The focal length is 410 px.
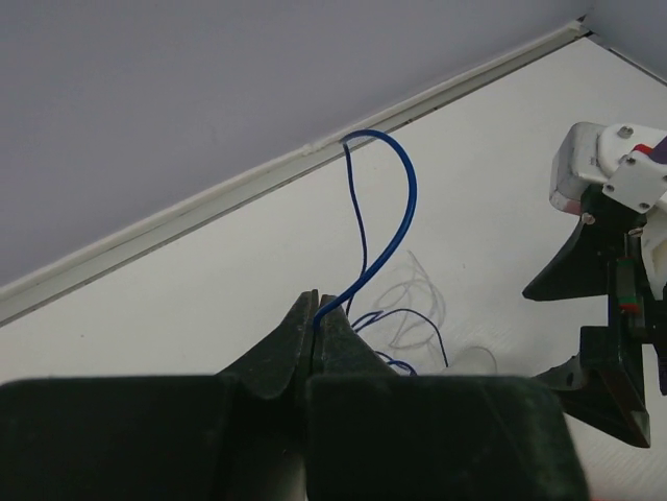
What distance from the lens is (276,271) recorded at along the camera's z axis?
41.3 centimetres

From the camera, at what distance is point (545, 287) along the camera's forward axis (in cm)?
30.7

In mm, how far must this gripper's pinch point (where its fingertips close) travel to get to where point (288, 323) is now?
39

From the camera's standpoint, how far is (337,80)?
1.501 feet

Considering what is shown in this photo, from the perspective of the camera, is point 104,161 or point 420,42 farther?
point 420,42

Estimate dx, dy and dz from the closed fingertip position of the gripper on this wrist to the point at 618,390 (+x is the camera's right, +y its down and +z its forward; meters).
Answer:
(0.139, 0.047, 0.041)

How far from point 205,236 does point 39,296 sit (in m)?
0.169

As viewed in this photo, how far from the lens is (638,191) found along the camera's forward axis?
0.167 m

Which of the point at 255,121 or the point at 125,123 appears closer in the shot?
the point at 125,123

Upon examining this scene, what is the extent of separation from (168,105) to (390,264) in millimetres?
256

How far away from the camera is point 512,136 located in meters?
0.520

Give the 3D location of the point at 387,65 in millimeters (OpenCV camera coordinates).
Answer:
(61, -228, 484)

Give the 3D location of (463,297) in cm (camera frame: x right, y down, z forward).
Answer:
(12.5, 4.1, 40.3)

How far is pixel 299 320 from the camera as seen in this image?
0.364 feet

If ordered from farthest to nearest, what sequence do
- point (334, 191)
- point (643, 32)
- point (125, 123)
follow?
1. point (643, 32)
2. point (334, 191)
3. point (125, 123)

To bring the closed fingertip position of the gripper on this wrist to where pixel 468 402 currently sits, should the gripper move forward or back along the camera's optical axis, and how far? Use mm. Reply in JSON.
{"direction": "back", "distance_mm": 118}

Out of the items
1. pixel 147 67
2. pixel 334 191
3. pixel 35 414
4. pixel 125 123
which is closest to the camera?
pixel 35 414

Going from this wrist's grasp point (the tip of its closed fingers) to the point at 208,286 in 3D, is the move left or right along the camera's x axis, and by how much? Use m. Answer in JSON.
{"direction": "left", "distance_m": 0.120}

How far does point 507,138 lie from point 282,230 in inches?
12.25

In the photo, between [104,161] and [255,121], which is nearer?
[104,161]

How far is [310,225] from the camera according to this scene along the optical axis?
441 mm

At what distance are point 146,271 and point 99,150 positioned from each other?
12.2 centimetres

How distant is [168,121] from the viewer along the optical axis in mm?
371

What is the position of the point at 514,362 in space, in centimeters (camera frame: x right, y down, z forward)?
(16.3, 9.7, 37.1)

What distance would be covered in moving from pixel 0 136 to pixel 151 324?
0.188 m

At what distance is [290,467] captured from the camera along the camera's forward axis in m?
0.063

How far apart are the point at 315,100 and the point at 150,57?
0.189 m
